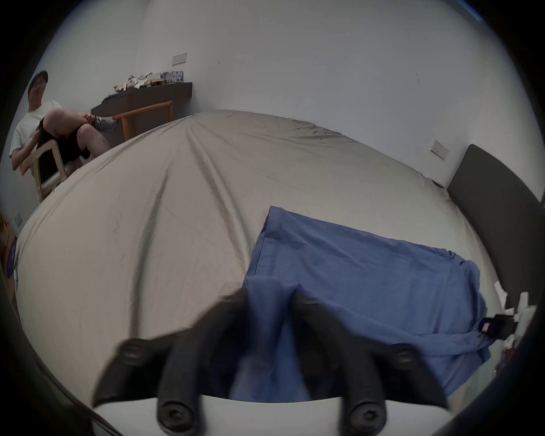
Please give distance of the spot at pixel column 227, row 118 from the spot at pixel column 272, row 203. Use a full sentence. Measured in 3D, the distance from the spot at pixel column 227, row 118 to the spot at pixel column 272, row 203 is 76.8 cm.
Is the spot at pixel column 226, row 113 more than 40 cm from where the picture was taken? Yep.
is the spot at pixel column 254, row 149 nearer to camera compared to the spot at pixel column 184, row 266 Nope.
Next, the distance between the spot at pixel column 373, row 248 and the spot at pixel column 272, row 205. Use a full sentence. Measured point to point, the spot at pixel column 373, row 248 and the spot at pixel column 272, row 205 are 19.1 cm apart.
Can you tell how far the spot at pixel column 272, row 203 is from the camera? Use a full sentence. From the viewpoint of this photo, the spot at pixel column 272, row 203 is 28.2 cm away.
